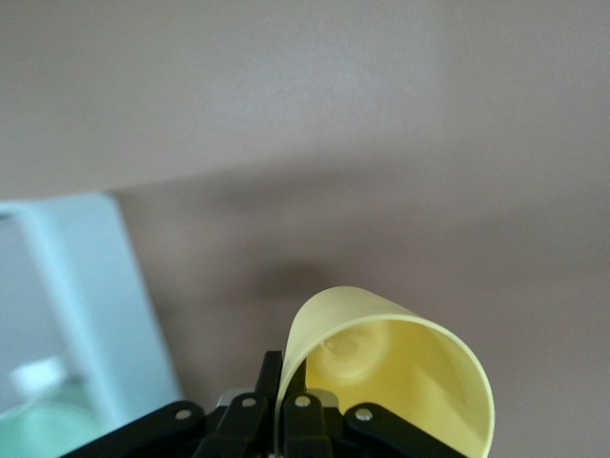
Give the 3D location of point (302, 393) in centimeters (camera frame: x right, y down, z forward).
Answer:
(-0.2, 5.4, 12.3)

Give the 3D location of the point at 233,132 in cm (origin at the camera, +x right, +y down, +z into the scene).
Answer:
(-5.4, -7.4, 27.1)

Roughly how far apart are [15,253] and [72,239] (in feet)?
0.36

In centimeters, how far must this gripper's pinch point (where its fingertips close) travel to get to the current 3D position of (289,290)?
14.1

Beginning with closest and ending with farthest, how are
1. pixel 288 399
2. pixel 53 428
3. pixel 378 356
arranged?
1. pixel 288 399
2. pixel 378 356
3. pixel 53 428

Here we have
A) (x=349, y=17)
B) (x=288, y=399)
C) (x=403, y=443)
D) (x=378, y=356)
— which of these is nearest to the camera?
(x=403, y=443)

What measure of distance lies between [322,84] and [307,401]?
8.61 inches

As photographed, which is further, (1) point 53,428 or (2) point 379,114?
(1) point 53,428

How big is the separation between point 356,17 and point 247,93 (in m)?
0.09

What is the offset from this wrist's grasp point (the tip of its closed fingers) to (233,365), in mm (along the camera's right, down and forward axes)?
(-55, 53, 156)

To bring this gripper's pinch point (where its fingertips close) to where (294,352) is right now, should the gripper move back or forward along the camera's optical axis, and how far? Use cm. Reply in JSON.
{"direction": "back", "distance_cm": 2.5}

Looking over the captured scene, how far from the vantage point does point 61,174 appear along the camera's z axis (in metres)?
0.27

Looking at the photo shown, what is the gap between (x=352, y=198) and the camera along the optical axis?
287mm

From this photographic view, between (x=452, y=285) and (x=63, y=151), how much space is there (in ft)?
1.05

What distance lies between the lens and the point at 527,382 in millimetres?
336

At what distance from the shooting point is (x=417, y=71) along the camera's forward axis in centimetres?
26.6

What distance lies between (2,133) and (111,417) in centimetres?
21.5

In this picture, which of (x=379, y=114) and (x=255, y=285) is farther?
(x=255, y=285)

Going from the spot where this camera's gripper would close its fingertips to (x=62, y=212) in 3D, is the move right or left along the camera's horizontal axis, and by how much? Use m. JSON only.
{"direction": "left", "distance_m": 0.136}

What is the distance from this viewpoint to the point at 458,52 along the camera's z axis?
0.865 ft

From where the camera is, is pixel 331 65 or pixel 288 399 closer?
pixel 288 399

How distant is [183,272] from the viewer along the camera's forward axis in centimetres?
29.7

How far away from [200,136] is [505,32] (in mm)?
232

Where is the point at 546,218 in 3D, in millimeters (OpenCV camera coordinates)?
(194, -12, 298)

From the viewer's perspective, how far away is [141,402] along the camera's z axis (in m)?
0.26

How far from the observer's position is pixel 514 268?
12.11 inches

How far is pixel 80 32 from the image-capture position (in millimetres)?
251
